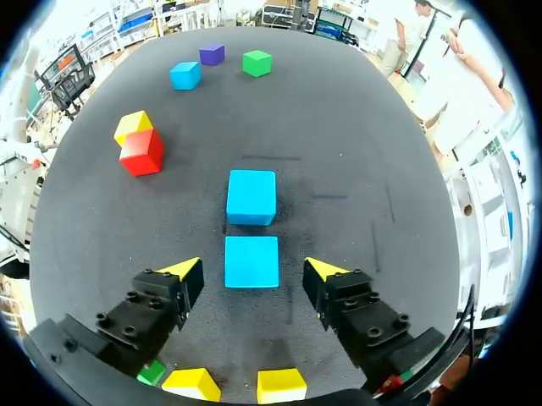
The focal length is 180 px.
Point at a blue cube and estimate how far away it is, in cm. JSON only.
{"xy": [251, 257], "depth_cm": 9.5}
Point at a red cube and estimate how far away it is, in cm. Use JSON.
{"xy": [141, 154], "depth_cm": 11.8}
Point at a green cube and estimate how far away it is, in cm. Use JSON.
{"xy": [257, 61], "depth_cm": 18.8}
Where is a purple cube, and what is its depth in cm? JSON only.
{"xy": [212, 54], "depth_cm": 20.4}
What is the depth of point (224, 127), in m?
0.17
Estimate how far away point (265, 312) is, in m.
0.11
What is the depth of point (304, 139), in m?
0.17
